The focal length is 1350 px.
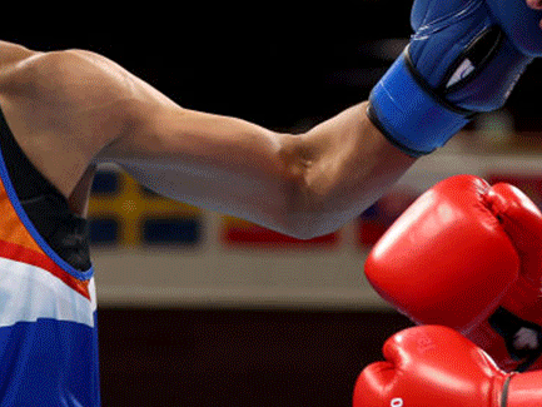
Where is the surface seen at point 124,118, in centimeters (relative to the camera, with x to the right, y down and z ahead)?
(-25, -14, 226)

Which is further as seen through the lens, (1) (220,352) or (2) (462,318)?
(1) (220,352)

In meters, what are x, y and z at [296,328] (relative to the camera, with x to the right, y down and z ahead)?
(0.11, 0.55, 5.97)

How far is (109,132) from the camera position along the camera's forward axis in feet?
7.35

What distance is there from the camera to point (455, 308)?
2098mm

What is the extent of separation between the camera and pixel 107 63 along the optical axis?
2289 mm

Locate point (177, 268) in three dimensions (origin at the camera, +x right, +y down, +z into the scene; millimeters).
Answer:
(-385, 266, 5530)

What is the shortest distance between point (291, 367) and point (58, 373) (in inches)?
160

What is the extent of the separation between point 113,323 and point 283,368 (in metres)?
0.80

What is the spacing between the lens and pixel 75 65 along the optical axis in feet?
7.35

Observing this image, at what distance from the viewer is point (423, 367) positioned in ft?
6.07

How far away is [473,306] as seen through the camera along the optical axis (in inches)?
83.4

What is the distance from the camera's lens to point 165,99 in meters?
2.32

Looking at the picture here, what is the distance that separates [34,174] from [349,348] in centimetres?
403

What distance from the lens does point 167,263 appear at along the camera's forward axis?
18.1ft

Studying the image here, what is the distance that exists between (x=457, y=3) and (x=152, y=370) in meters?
4.14

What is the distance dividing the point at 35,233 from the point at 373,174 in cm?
61

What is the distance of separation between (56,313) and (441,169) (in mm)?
3458

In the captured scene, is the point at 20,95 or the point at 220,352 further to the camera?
the point at 220,352

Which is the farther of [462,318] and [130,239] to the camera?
[130,239]

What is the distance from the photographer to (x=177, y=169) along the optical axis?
2.31 m
